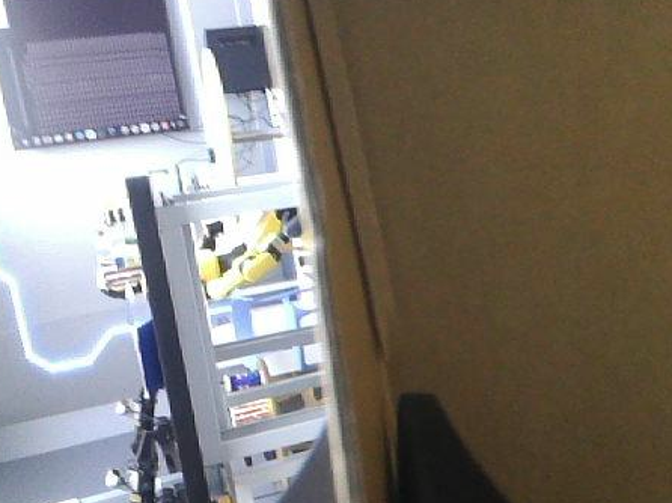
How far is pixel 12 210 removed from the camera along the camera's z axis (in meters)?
4.035

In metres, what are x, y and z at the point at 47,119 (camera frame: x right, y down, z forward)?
(-1.410, -0.648, 3.783)

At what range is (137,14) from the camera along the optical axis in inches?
146.93

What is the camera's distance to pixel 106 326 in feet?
14.168

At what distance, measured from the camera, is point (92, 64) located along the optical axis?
12.286 feet

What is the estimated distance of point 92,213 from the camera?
4092 millimetres

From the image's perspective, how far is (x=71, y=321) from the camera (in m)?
4.271

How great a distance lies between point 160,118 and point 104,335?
131.4 centimetres

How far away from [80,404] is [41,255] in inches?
36.05

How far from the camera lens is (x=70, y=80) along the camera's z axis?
3749 mm

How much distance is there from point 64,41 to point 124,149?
0.598 m

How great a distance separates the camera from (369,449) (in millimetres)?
97

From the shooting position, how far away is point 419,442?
98 millimetres

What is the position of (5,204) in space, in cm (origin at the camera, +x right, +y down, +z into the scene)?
(-171.2, -24.7, 402.2)

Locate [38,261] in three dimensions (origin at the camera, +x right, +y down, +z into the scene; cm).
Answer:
(-159.2, 5.3, 413.8)

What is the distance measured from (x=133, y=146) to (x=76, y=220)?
0.509m

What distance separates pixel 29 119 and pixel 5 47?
1.132ft
